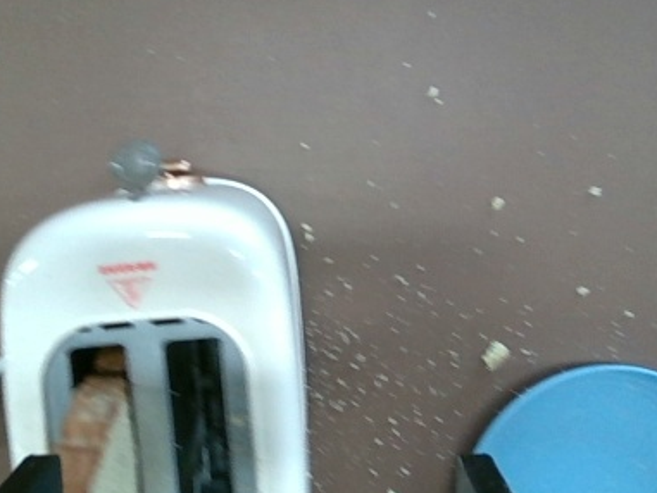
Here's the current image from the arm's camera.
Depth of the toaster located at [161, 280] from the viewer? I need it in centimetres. 28.2 centimetres
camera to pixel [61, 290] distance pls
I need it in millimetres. 279 millimetres
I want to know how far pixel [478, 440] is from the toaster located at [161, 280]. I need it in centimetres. 28.9 centimetres
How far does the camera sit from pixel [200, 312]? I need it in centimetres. 28.7 centimetres
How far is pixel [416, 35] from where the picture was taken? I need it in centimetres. 43.7 centimetres
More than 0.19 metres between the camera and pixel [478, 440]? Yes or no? yes
